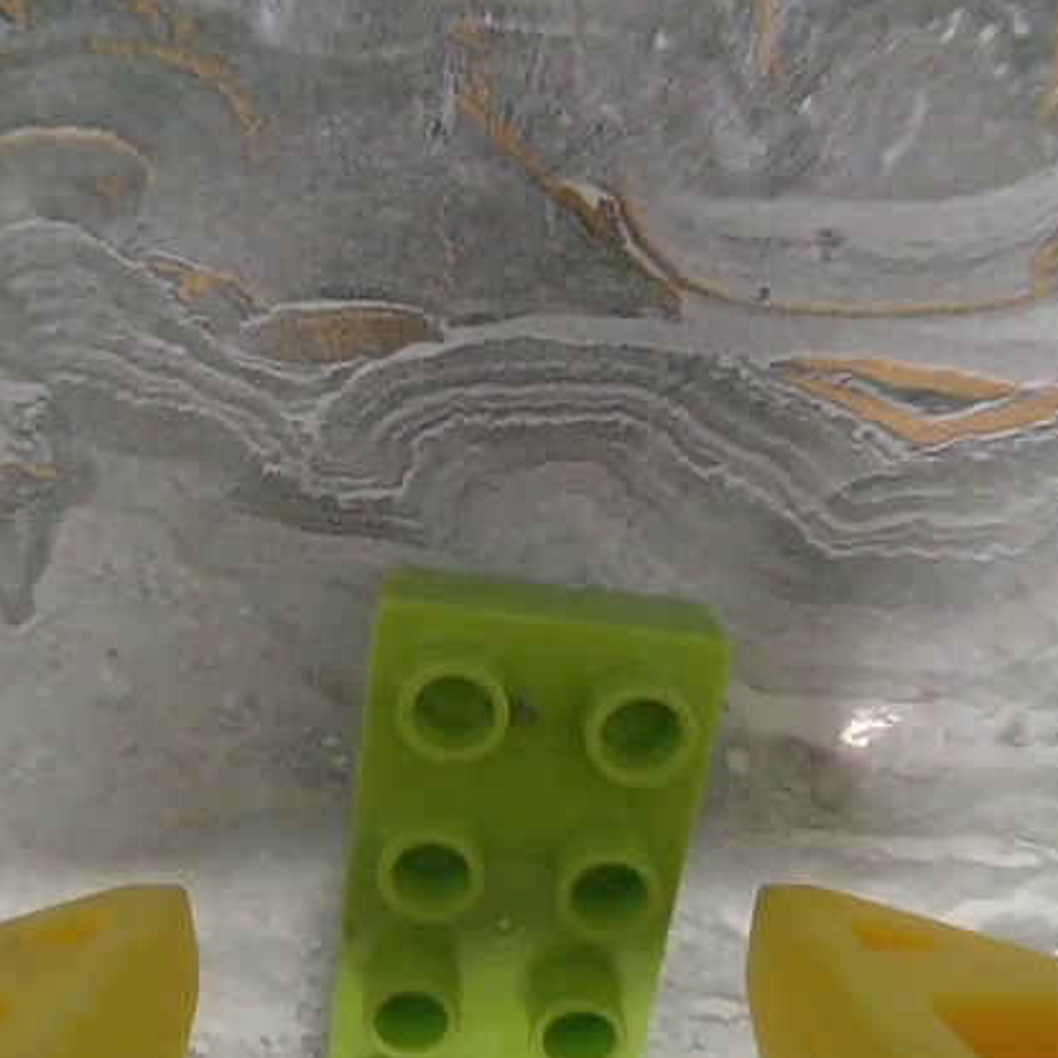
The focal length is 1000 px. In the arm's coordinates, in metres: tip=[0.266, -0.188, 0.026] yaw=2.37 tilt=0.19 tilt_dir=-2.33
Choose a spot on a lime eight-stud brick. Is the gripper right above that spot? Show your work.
Lime eight-stud brick: at (521, 911)
Where the gripper would land: (470, 925)
Gap right in the image ~ 0.004 m
Gap up in the image ~ 0.001 m
Image right, in the arm's axes = (cos(yaw), sin(yaw)) = (cos(2.37), sin(2.37)) = (-0.717, 0.697)
Image up, in the arm's axes = (-sin(yaw), cos(yaw)) = (-0.697, -0.717)
Move = gap right * image right + gap up * image up = 0.004 * (-0.717, 0.697) + 0.001 * (-0.697, -0.717) = (-0.004, 0.002) m
Target = tip + move = (0.266, -0.188) + (-0.004, 0.002) = (0.262, -0.186) m
Length of the move = sqrt((-0.004)**2 + 0.002**2) = 0.004 m
Lined up (within 0.02 m)? 0.004 < 0.02, so yes
